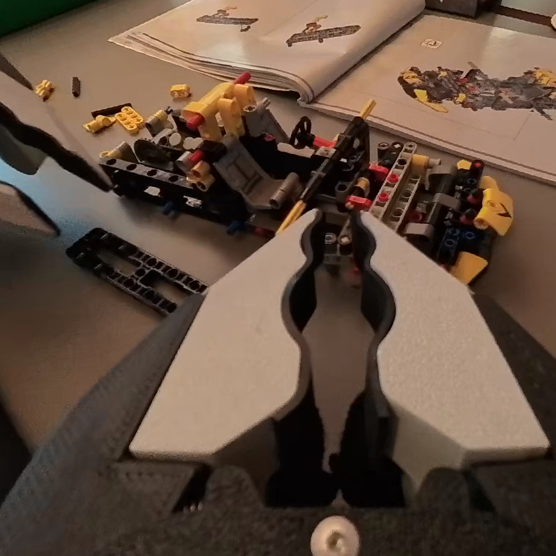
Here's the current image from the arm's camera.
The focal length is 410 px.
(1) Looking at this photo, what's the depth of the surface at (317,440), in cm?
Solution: 17.2 cm
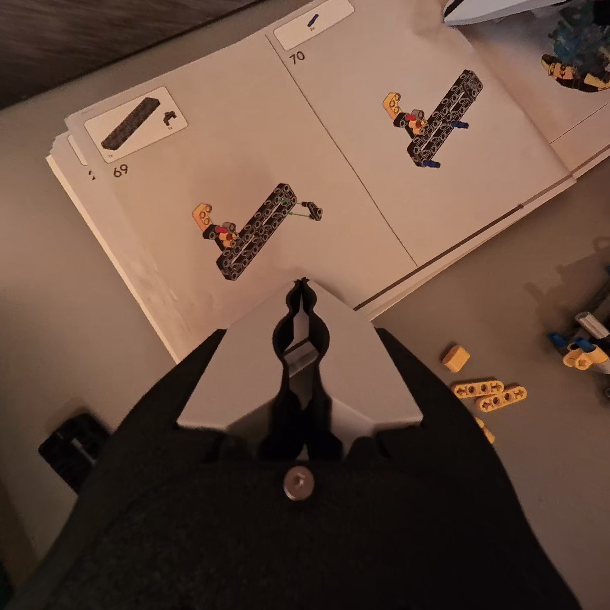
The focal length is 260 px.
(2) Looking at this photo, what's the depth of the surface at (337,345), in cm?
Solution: 8.9 cm
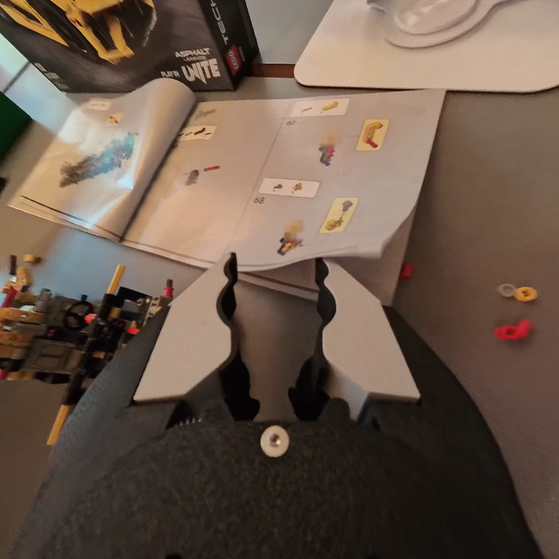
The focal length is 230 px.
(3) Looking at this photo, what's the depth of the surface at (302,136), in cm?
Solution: 21.6 cm
